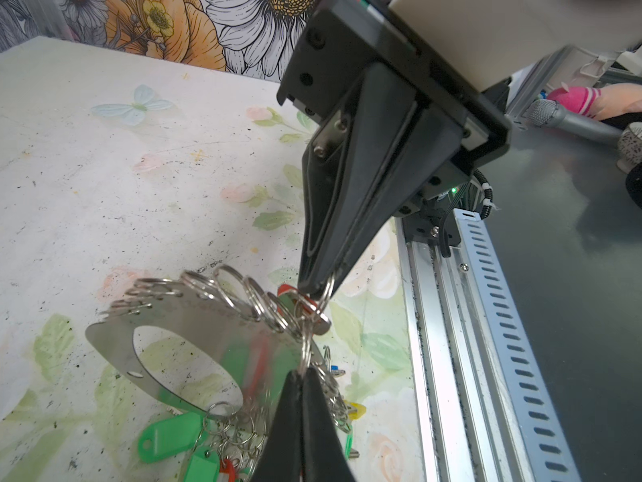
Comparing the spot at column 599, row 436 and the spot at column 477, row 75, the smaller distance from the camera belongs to the spot at column 477, row 75.
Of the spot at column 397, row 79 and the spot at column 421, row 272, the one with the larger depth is the spot at column 421, row 272.
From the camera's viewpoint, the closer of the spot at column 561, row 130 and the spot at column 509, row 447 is the spot at column 509, row 447.
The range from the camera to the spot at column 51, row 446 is 180 millimetres.
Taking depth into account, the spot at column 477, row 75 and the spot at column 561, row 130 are 684 millimetres apart.
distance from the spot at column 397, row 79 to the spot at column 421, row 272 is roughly 265 millimetres
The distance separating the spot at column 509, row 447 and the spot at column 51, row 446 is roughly 350 millimetres.
